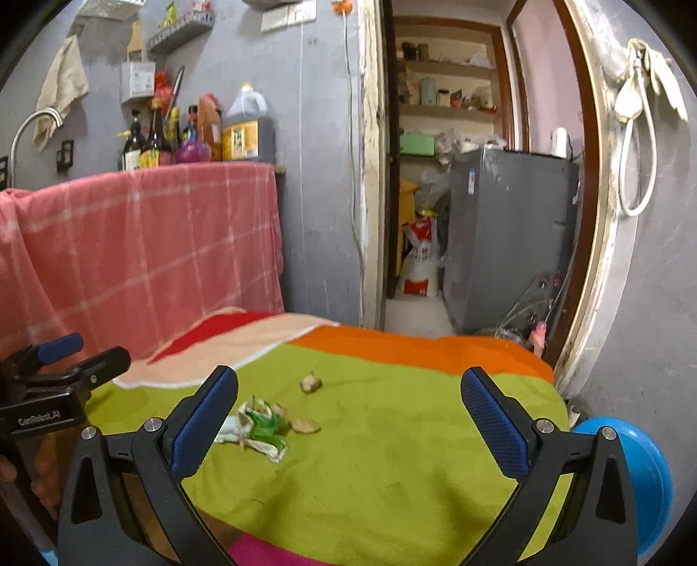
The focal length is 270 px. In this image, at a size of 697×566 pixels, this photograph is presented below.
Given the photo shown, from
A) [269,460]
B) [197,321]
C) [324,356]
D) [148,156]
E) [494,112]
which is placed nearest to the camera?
[269,460]

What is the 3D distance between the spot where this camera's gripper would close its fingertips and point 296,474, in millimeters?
116

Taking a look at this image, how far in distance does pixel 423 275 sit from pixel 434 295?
0.469ft

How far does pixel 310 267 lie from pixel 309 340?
1.431ft

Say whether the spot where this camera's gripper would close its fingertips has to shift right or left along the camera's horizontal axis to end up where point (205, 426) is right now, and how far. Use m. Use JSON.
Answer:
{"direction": "left", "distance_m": 0.050}

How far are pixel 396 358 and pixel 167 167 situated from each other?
0.406 metres

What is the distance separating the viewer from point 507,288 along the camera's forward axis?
3.199 ft

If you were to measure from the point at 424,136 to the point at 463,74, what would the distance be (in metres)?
0.696

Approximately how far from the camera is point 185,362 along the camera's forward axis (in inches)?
10.56

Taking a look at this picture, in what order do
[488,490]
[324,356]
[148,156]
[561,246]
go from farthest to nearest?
[561,246] > [148,156] > [324,356] > [488,490]

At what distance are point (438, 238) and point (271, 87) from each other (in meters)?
1.276

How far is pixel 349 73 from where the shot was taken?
20.25 inches

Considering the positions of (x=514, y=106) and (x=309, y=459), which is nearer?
(x=309, y=459)

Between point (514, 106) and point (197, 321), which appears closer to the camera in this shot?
point (197, 321)

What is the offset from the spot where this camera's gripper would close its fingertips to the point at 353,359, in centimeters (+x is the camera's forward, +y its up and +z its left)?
(16.5, -4.2, -0.7)

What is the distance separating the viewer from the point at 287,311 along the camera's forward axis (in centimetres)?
81.4

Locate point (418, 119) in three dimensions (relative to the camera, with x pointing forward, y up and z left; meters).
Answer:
(1.592, 1.232, -0.524)

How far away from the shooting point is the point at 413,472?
0.160 metres

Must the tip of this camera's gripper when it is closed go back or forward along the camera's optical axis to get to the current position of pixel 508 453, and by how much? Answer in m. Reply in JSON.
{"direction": "back", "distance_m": 0.068}

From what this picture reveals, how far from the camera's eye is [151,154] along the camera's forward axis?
500 millimetres

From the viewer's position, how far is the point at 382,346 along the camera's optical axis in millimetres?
318

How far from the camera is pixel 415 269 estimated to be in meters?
1.580

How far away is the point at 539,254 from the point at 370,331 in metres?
0.956

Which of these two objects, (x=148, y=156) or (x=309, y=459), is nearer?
(x=309, y=459)

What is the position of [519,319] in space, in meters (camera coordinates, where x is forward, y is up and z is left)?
(0.955, -0.125, -0.734)

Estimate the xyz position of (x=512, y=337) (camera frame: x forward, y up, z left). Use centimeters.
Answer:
(91.3, -19.0, -66.5)

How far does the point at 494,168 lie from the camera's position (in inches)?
32.24
